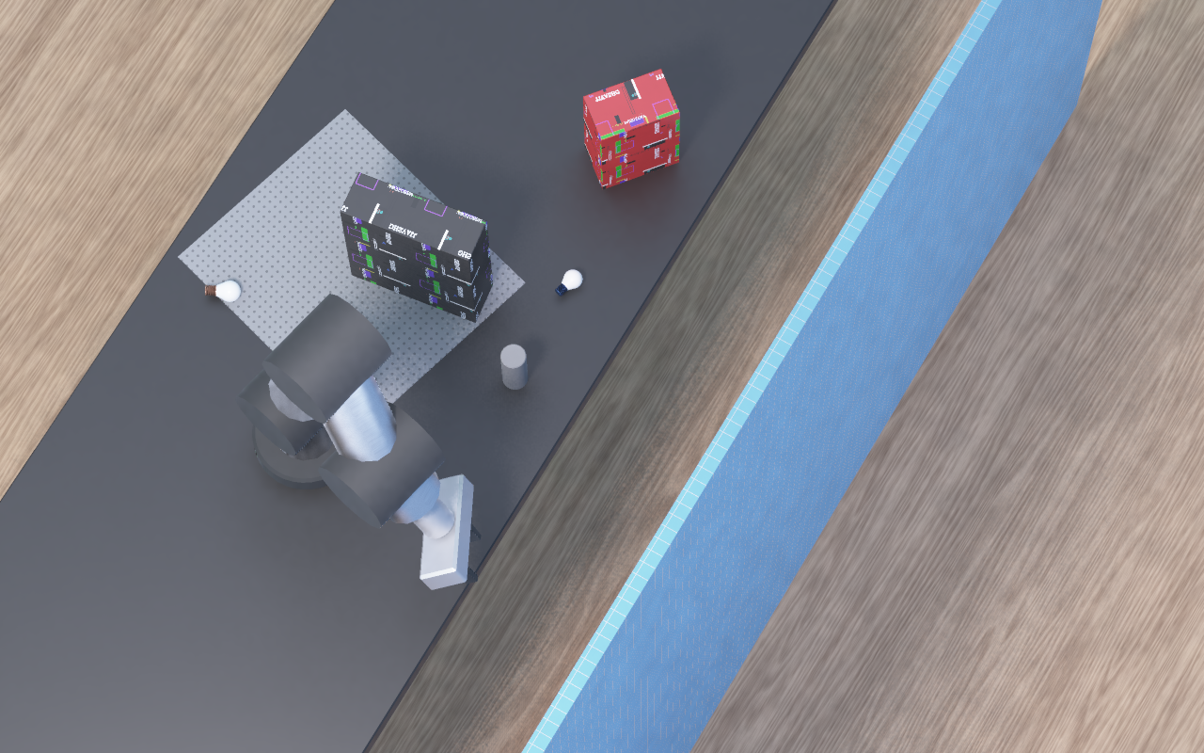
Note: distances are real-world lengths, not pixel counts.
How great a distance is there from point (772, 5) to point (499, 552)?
0.902 m

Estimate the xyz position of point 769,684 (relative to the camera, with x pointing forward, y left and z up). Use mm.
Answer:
(5684, -228, -419)

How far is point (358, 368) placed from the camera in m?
4.687

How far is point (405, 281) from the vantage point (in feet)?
16.918

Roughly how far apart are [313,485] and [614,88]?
609 millimetres

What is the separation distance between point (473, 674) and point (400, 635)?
644mm

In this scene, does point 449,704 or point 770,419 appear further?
point 449,704

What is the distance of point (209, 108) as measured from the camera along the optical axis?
5.980m

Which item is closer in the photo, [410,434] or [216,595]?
[410,434]

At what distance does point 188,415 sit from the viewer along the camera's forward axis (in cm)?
515.8

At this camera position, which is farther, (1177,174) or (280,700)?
(1177,174)

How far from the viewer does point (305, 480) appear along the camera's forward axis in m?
5.092

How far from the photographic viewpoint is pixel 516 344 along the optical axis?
5.099 m

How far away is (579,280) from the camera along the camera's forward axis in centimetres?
519.3

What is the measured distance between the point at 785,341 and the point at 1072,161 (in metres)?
1.386

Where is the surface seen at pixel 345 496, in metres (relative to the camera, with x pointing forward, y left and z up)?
(4.802, 0.295, -0.138)

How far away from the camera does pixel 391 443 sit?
15.615 feet

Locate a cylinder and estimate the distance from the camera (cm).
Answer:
[514,366], 509.0 cm
